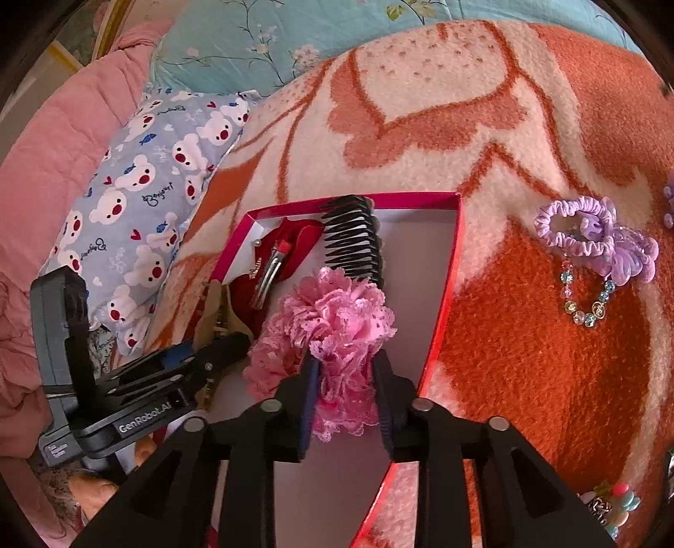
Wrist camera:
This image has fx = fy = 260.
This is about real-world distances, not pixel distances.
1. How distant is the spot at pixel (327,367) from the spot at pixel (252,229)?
roughly 0.20 m
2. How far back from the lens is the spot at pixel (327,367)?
About 0.11 m.
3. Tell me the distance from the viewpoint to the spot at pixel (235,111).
Its depth is about 0.39 m.
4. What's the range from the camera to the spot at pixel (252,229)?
Around 0.26 m.
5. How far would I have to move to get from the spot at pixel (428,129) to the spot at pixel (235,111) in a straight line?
Straight line: 0.40 m.
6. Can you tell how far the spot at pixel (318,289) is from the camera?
It's about 0.12 m away.
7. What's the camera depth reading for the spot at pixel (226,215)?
I'd estimate 0.34 m.
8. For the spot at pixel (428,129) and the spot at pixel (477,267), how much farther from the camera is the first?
0.06 m.
